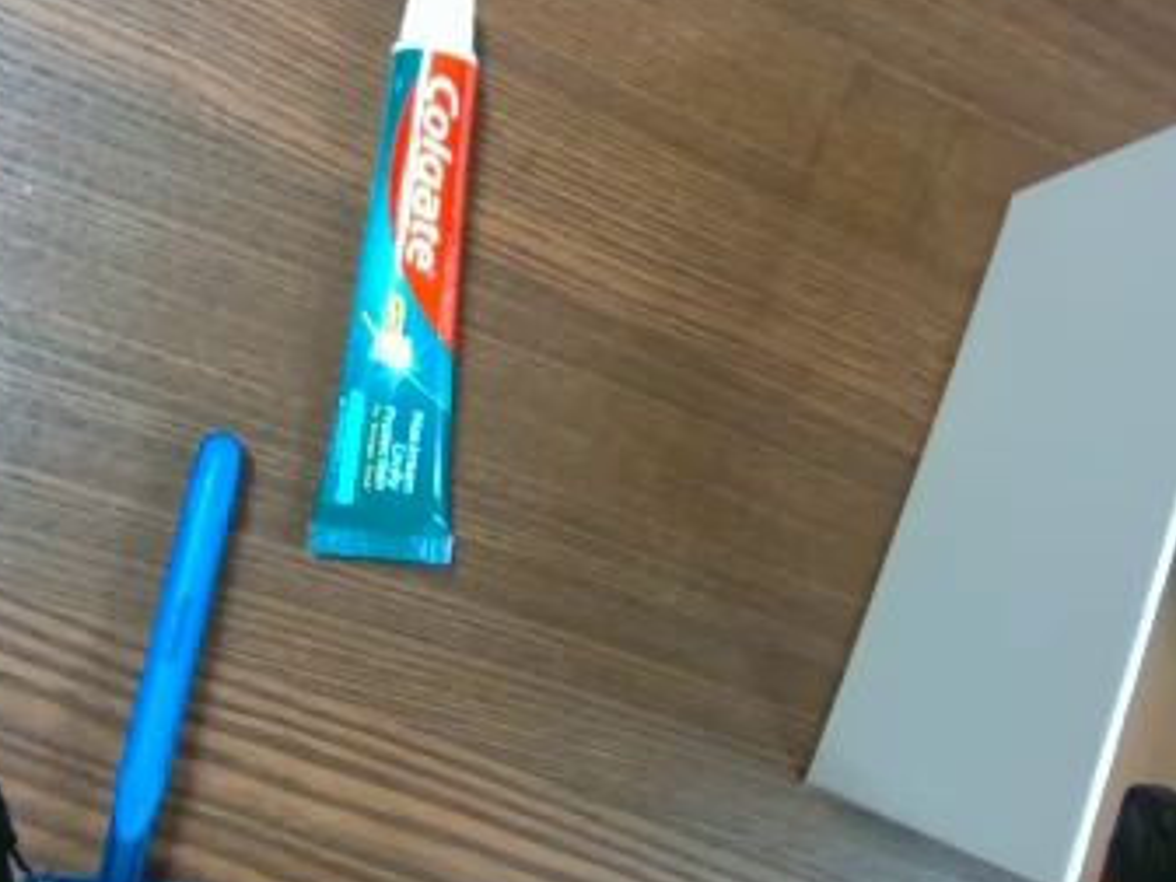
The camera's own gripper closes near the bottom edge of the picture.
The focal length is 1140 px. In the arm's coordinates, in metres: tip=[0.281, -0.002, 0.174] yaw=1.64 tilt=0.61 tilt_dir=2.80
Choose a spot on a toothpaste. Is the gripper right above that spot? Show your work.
Toothpaste: at (379, 505)
Where the gripper would land: (347, 654)
Offset right in the image ~ 0.006 m
Offset up in the image ~ 0.036 m
Image right, in the arm's axes = (cos(yaw), sin(yaw)) = (cos(1.64), sin(1.64)) = (-0.069, 0.998)
Image up, in the arm's axes = (-sin(yaw), cos(yaw)) = (-0.998, -0.069)
Move = offset right * image right + offset up * image up = 0.006 * (-0.069, 0.998) + 0.036 * (-0.998, -0.069) = (-0.036, 0.004) m
Goal = tip + move = (0.281, -0.002) + (-0.036, 0.004) = (0.245, 0.002) m
Distance to move = sqrt((-0.036)**2 + 0.004**2) = 0.036 m
Lined up (within 0.02 m)? 0.036 >= 0.02, so no
